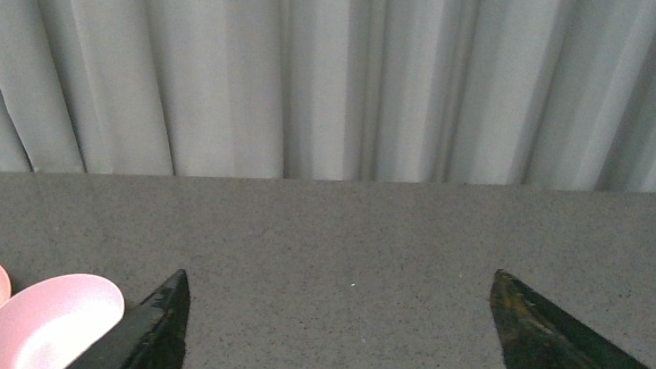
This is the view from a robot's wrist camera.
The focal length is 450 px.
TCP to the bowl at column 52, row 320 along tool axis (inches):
9.3
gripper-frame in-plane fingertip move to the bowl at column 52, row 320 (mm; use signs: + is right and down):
[-247, 273]
